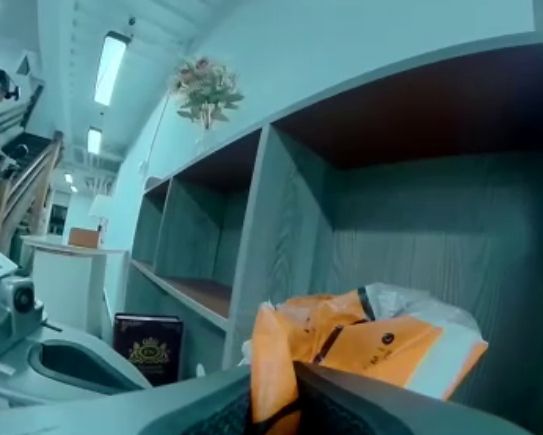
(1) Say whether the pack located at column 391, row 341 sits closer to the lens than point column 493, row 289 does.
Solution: yes
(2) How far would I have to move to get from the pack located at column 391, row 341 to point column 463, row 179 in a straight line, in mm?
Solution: 198 millimetres
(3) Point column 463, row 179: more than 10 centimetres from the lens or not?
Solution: yes
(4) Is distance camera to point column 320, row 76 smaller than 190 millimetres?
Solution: no
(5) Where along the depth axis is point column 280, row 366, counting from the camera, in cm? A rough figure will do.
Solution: 8 centimetres
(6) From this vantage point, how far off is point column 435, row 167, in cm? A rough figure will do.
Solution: 23 centimetres
